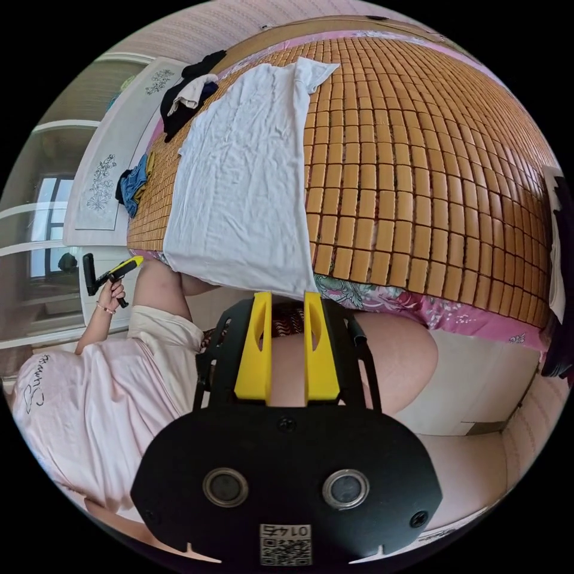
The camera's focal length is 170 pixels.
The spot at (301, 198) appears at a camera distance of 7.9 in.
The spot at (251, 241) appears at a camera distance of 9.7 in.
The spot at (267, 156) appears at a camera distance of 8.7 in.
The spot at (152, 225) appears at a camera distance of 18.6 in.
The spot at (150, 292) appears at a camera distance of 15.7 in.
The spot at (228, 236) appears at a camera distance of 10.7 in.
